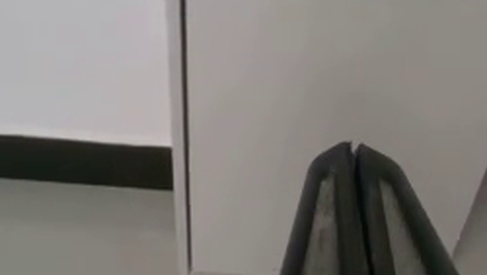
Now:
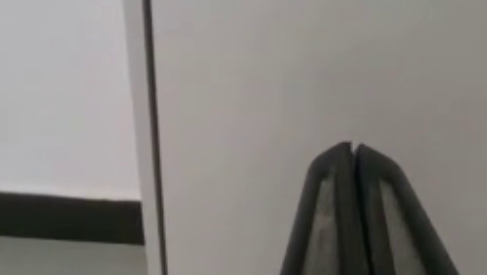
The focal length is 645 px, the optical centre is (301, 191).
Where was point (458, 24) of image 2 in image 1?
out of view
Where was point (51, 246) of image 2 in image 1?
[77, 189]
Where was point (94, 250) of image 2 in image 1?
[116, 192]
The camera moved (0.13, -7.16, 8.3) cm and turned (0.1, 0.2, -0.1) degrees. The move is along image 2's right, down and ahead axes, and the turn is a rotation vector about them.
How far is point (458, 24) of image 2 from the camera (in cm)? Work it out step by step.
Match in image 1: out of view, so can't triangulate
Depth ≈ 31.2 cm
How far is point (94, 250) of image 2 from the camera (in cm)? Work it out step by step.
Match in image 1: (116, 192)
Lens distortion: small
Corrected for the turn = (116, 192) rotated by (-0.1, -0.2, 0.1) degrees = (114, 193)
Shift in y = 193 − 250 = -57 px
Pixels from centre = 193 − 191 = 2 px
Depth = (focal length × move down − pixels from centre × move ahead) / shift = (645 × (-7.16) − 2 × 8.3) / (-57) = (-4618.2 − 16.6) / (-57) = -4634.8 / (-57) = 81.3 cm
